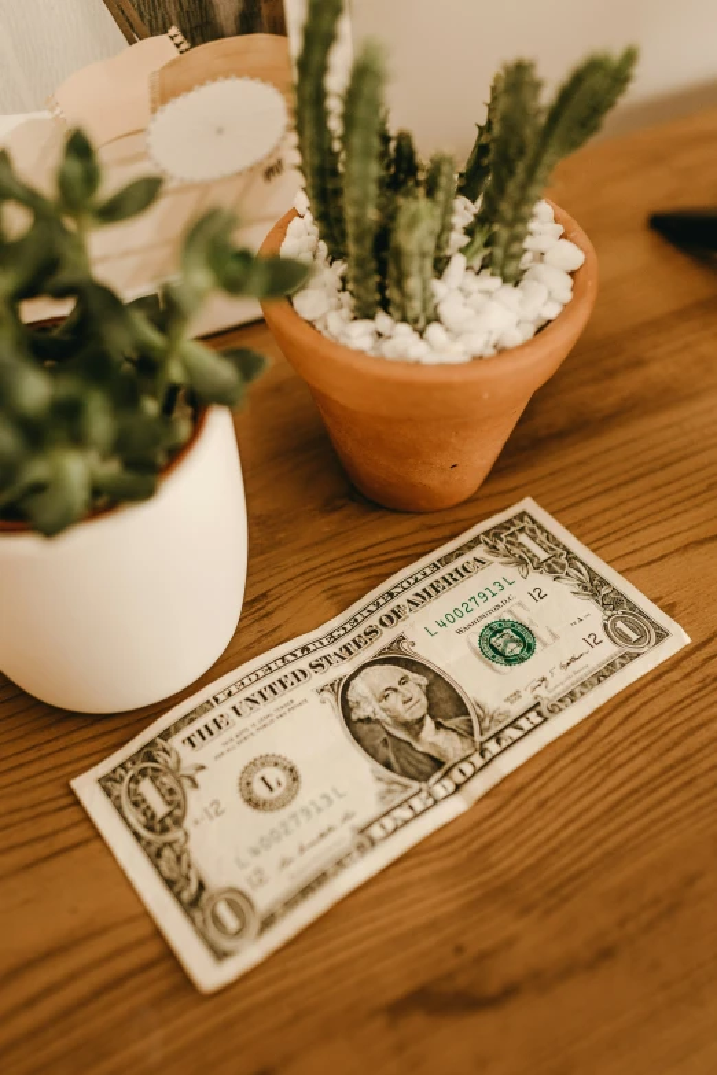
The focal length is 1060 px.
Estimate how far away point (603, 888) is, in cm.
28.2
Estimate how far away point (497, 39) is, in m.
0.447
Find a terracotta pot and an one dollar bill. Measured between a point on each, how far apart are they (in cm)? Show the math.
Terracotta pot: at (425, 404), depth ≈ 29.3 cm
One dollar bill: at (366, 735), depth ≈ 30.6 cm
Difference across the image ≈ 9.5 cm
Depth difference = 30.6 - 29.3 = 1.3 cm
Straight-line distance = sqrt(difference across the image^2 + depth difference^2) = sqrt(9.5^2 + 1.3^2) = 9.6 cm
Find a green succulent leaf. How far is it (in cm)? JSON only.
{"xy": [61, 494], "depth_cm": 23.2}
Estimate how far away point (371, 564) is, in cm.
34.7
